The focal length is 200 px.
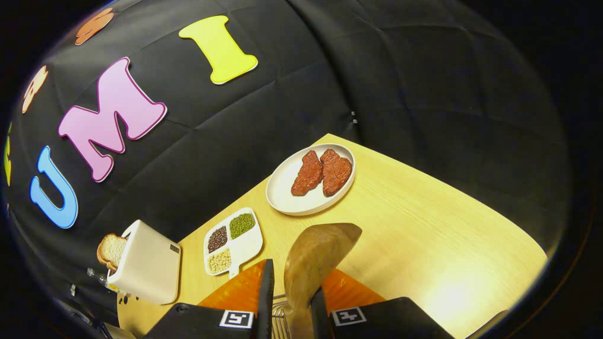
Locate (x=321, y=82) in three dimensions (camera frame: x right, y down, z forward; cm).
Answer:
(8.4, -38.0, 66.0)

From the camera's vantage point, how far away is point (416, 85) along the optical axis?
0.490 m

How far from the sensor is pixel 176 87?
16.49 inches

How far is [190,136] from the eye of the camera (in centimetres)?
48.6

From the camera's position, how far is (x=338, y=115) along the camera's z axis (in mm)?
747

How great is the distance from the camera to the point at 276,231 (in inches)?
13.26

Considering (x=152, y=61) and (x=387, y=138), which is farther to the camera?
(x=387, y=138)

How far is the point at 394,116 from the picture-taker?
2.131ft

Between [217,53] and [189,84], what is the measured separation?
0.147m

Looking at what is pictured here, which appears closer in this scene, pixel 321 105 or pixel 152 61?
pixel 152 61

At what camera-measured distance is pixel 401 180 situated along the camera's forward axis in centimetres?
29.8

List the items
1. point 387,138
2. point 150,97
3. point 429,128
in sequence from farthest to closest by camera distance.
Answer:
point 387,138, point 429,128, point 150,97

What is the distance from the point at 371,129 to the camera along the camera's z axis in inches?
30.43

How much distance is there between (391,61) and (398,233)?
1.954 feet

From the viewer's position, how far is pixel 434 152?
61.8 centimetres

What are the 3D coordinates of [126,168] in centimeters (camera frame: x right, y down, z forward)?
(-52.2, -1.3, 39.3)

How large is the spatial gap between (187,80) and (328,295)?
61.9cm

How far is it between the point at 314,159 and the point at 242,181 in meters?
0.297

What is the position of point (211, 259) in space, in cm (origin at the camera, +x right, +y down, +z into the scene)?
(-18.5, 21.3, 32.5)

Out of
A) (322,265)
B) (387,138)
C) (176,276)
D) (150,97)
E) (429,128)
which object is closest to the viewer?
(322,265)

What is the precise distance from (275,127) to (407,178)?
1.506ft

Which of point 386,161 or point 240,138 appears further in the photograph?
point 240,138

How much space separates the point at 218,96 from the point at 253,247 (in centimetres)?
48.0
